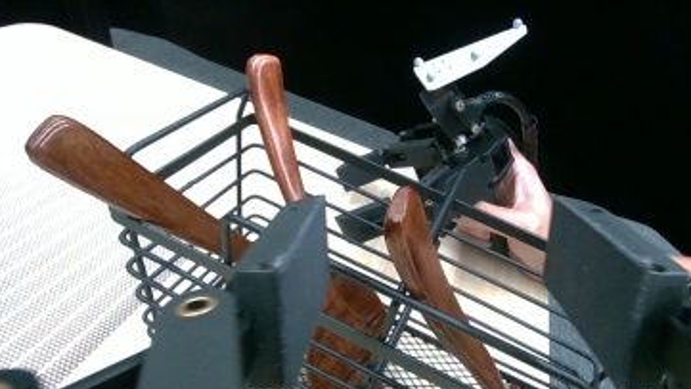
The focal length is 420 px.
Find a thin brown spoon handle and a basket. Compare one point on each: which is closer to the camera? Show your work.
Thin brown spoon handle: pixel (67, 150), depth ≈ 11.3 cm
Basket: pixel (205, 152), depth ≈ 17.6 cm
Depths: 11.3 < 17.6
Answer: thin brown spoon handle
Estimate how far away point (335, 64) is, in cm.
135.8
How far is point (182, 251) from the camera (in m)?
0.134
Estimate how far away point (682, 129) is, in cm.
114.4
